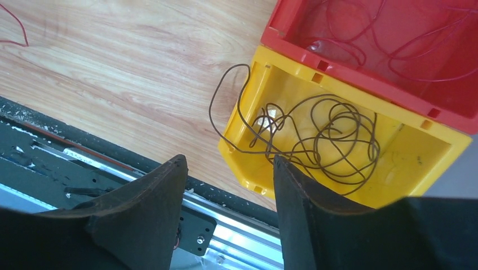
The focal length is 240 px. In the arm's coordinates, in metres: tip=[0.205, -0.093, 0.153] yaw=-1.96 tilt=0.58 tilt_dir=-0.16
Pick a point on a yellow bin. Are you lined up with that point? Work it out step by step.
Yellow bin: pixel (422, 145)
Going straight down, the gripper lands at: (246, 121)
Error right in the picture ≈ 0.156 m
Error up in the picture ≈ -0.013 m
Picture right, in the arm's axes = (cos(yaw), sin(yaw)) = (cos(-1.96), sin(-1.96)) = (-0.379, -0.925)
Picture up, in the arm's axes = (-sin(yaw), cos(yaw)) = (0.925, -0.379)
Move = error right · picture right + error up · picture up = 0.156 · (-0.379, -0.925) + (-0.013) · (0.925, -0.379) = (-0.071, -0.139) m
Target = tip + move = (0.205, -0.093) + (-0.071, -0.139) = (0.134, -0.232) m
Distance to move = √((-0.071)² + (-0.139)²) = 0.156 m
Lined up (within 0.02 m)? 0.156 ≥ 0.02, so no
